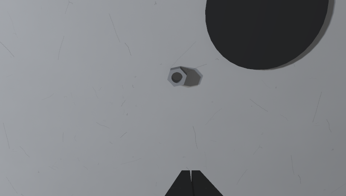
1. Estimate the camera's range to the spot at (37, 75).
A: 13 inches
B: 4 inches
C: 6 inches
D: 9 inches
D
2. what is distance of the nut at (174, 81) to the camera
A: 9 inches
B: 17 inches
A
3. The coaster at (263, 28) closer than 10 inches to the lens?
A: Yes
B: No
A
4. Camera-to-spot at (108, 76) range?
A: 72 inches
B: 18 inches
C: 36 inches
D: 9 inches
D
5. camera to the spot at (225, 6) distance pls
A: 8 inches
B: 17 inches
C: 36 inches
A
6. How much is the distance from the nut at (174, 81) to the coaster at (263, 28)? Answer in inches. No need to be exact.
4 inches
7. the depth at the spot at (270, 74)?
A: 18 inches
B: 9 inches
B
